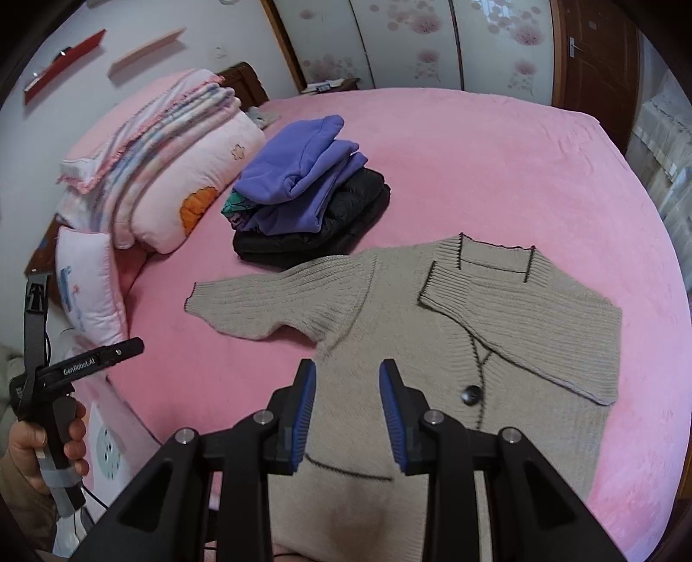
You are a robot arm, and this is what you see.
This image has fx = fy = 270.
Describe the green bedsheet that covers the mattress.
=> The bedsheet covering the mattress is pink, not green.
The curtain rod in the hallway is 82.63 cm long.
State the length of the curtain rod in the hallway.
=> 82.63 cm
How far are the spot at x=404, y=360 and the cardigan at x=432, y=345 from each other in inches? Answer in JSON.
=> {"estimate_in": 1.8}
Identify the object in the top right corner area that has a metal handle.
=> It is a brown door.
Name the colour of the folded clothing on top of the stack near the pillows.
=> The folded clothing on top of the stack is purple-blue.
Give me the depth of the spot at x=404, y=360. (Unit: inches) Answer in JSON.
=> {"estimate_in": 14.3}
